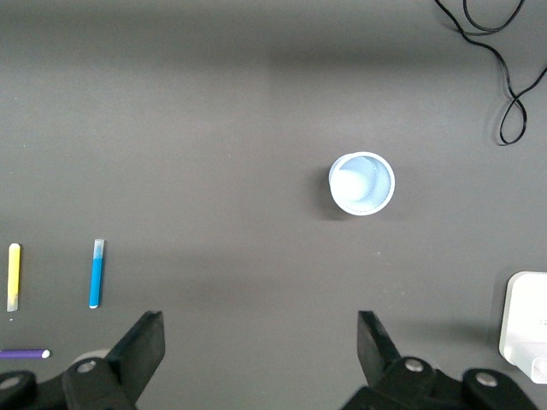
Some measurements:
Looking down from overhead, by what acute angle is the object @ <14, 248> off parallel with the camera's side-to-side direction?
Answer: 81 deg
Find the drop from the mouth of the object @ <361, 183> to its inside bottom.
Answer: 0.098 m
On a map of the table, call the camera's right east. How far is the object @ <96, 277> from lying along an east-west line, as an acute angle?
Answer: 82 deg
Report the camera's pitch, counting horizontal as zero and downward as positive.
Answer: 81 deg
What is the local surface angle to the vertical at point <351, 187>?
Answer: 88 deg
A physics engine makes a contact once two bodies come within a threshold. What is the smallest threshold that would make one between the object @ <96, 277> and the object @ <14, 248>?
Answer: 0.141 m
